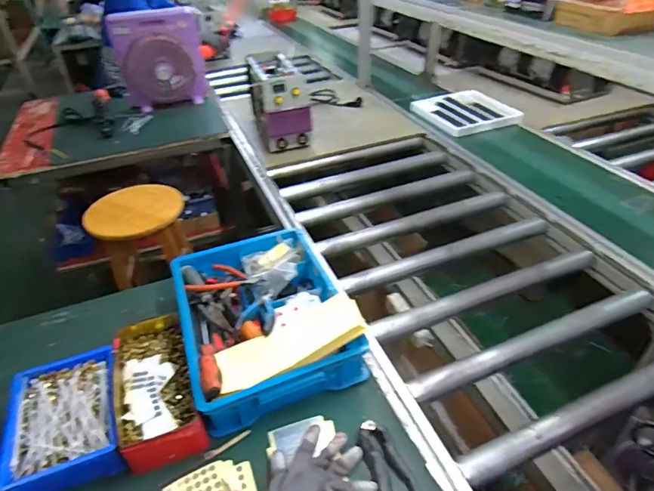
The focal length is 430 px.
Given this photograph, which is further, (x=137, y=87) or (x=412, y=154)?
(x=137, y=87)

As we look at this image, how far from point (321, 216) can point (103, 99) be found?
51.78 inches

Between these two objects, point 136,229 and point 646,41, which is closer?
point 646,41

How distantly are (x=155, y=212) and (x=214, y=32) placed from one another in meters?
1.39

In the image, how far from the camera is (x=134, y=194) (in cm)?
137.1

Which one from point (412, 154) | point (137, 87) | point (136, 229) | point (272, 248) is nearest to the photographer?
point (272, 248)

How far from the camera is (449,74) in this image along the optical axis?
79.60 inches

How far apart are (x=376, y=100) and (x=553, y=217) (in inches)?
36.65

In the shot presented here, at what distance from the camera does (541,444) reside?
687 millimetres

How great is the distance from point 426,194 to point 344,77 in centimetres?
108.9

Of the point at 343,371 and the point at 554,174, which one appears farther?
the point at 554,174

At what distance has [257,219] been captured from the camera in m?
2.16

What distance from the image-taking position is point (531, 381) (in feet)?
5.52

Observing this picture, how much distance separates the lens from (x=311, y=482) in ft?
1.93

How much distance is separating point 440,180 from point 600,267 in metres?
0.50

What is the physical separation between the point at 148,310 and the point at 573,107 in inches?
66.39

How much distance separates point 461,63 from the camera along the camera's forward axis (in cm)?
211.7

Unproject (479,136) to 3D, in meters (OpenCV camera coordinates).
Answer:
(0.551, -0.395, 1.567)

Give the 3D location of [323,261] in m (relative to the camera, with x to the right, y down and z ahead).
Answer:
(-0.008, 0.040, 1.054)

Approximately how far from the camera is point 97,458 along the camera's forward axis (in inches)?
23.18

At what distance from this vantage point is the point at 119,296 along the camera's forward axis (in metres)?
0.90

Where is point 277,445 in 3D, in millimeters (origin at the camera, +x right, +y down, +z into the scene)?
(-74, 300, 649)

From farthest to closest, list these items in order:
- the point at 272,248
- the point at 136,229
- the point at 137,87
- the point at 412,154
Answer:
the point at 137,87, the point at 412,154, the point at 136,229, the point at 272,248
